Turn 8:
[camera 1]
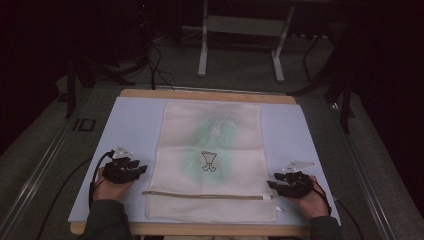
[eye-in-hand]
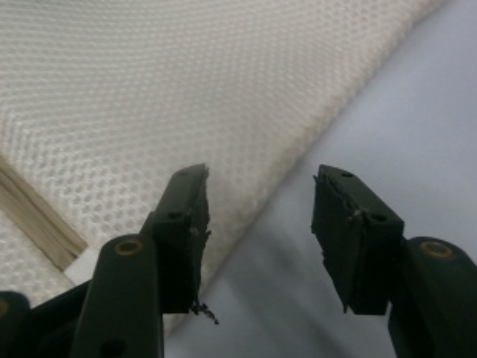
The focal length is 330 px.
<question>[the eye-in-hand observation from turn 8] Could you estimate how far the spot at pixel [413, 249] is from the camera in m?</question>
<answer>About 0.071 m</answer>
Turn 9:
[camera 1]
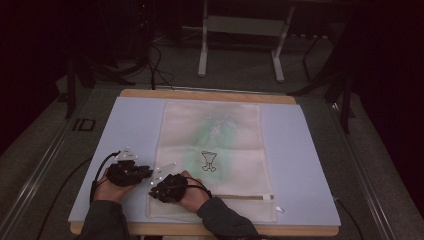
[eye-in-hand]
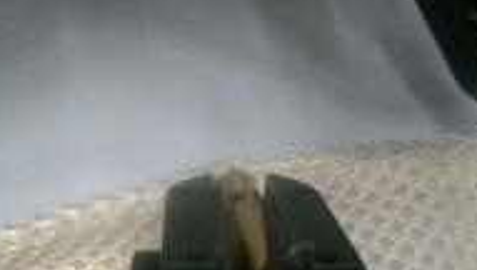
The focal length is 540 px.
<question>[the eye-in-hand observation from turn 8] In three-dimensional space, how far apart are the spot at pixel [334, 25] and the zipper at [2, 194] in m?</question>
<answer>About 0.168 m</answer>
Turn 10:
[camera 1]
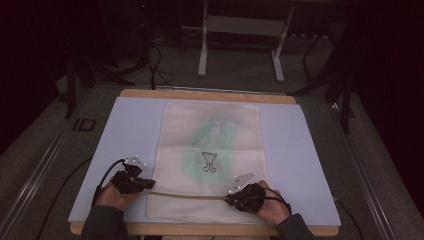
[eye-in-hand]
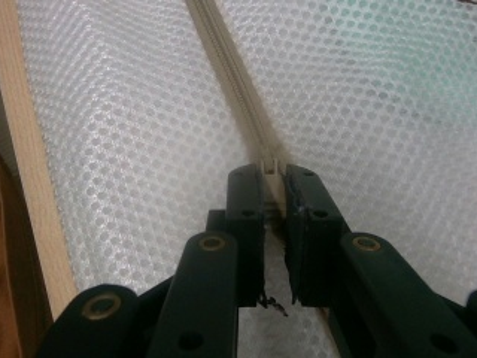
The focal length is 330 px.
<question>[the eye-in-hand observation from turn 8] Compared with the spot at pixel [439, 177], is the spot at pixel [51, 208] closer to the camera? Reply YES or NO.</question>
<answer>YES</answer>
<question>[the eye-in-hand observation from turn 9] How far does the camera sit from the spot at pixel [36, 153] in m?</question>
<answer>About 0.129 m</answer>
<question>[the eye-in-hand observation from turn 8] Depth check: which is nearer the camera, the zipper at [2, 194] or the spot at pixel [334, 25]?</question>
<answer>The zipper at [2, 194]</answer>
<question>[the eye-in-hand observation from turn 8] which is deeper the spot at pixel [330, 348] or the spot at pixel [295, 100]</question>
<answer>The spot at pixel [295, 100]</answer>
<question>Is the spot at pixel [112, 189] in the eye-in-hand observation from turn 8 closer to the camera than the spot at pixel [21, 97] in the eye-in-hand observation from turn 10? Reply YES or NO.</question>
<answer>YES</answer>
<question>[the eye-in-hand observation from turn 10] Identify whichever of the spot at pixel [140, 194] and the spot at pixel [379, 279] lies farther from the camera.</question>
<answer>The spot at pixel [140, 194]</answer>
